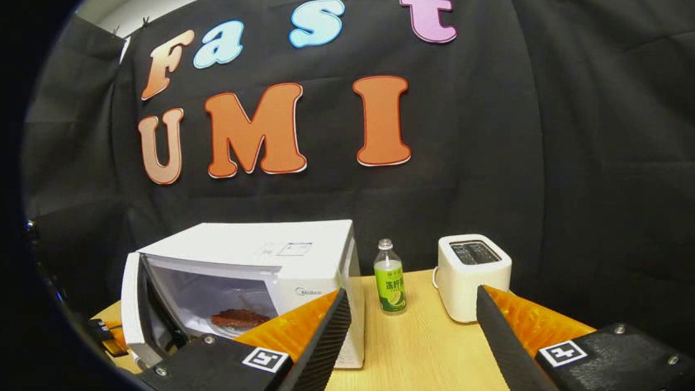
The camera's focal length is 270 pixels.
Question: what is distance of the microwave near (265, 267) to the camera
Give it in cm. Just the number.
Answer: 35.7

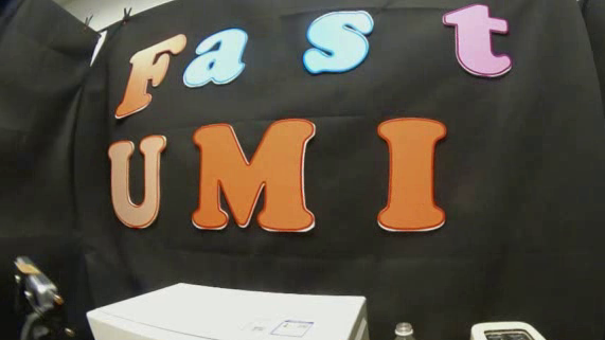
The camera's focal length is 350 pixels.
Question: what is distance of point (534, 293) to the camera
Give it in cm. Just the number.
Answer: 63.3

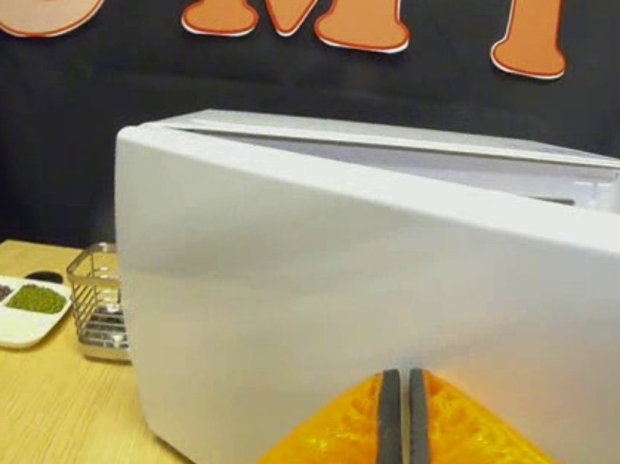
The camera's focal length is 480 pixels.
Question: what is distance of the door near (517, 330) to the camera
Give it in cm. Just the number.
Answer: 12.6

